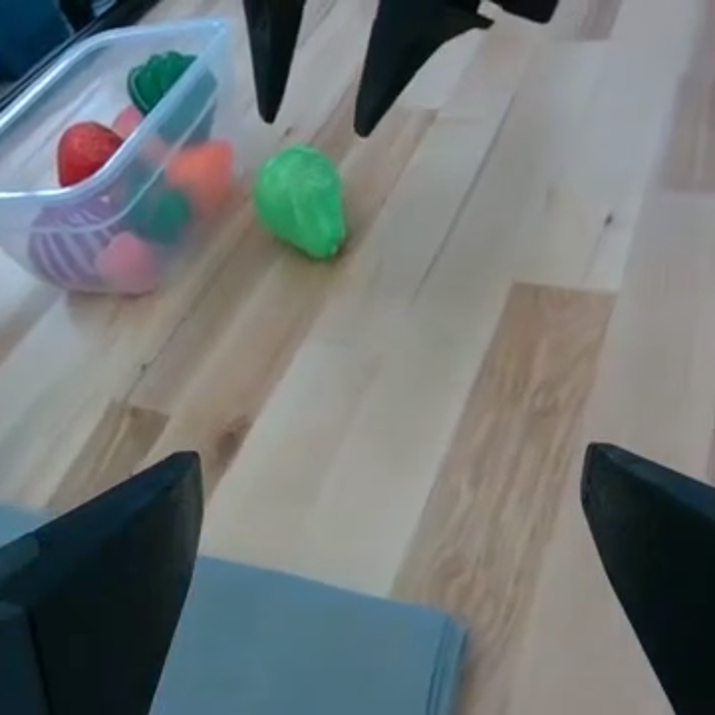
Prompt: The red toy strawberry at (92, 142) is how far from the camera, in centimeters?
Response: 38.4cm

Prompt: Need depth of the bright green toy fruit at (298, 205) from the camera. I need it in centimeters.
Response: 33.5cm

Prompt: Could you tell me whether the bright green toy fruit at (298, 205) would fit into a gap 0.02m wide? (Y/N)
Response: N

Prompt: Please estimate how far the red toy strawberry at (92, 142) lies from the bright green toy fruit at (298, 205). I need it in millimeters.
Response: 145mm

